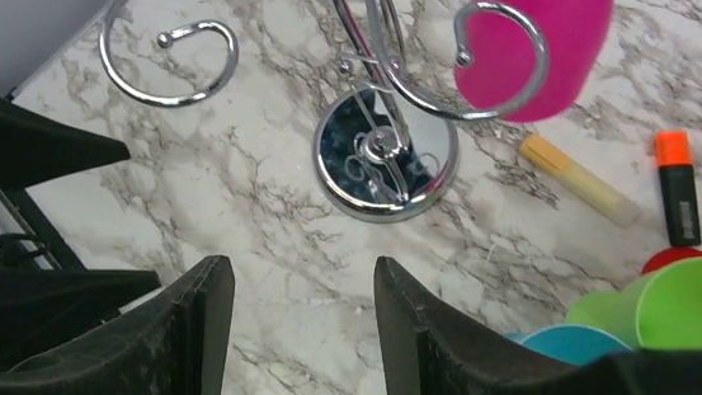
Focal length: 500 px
Which half, top or bottom, does the orange-capped marker at (x=673, y=149) occupy after the frame is given a three-quarter turn anticlockwise? Answer: Bottom.
Between saying the yellow marker at (x=585, y=184) is on the photo's right and saying it is on the photo's left, which is accurate, the second or the first? Answer: The first.
